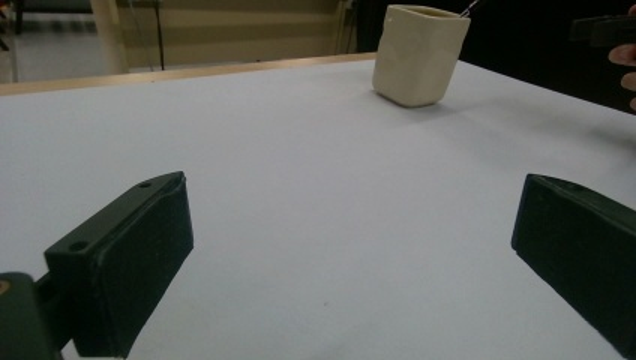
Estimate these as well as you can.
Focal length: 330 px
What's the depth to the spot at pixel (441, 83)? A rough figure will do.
roughly 413mm
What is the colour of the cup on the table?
The cup is cream-coloured.
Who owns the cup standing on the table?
The owner of the cup cannot be determined from the photo.
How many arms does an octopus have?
An octopus has eight arms.
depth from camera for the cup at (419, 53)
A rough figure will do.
roughly 376mm
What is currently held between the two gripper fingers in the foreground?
Nothing is held between the two gripper fingers.
